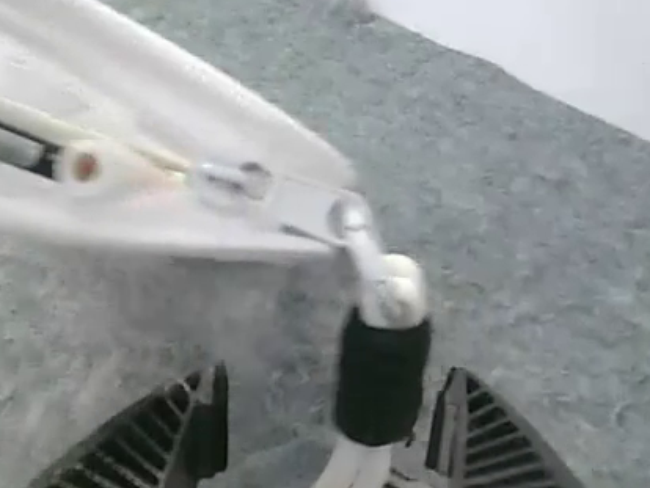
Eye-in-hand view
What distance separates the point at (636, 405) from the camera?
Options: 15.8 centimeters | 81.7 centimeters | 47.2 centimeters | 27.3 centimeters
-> 27.3 centimeters
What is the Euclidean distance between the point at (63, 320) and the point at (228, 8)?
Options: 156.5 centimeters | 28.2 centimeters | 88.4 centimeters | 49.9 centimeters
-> 28.2 centimeters
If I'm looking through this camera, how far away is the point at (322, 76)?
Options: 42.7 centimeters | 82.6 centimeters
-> 42.7 centimeters
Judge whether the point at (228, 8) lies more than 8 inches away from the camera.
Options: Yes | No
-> Yes
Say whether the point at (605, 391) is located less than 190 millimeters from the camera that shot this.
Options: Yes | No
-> No
